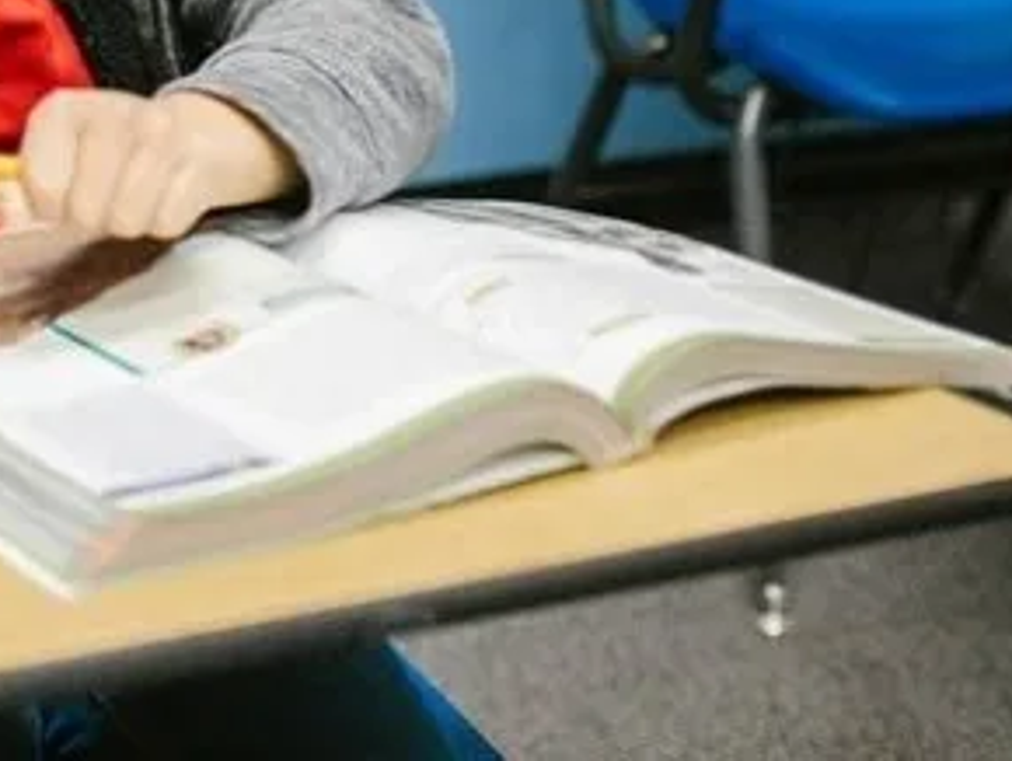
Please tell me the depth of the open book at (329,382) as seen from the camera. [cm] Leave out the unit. 138
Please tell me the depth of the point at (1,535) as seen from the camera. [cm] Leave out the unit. 131
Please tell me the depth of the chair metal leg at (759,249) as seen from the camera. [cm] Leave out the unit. 286
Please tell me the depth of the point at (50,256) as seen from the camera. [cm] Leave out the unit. 151
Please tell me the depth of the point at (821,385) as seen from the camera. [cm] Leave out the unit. 143
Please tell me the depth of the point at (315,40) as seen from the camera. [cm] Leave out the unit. 163
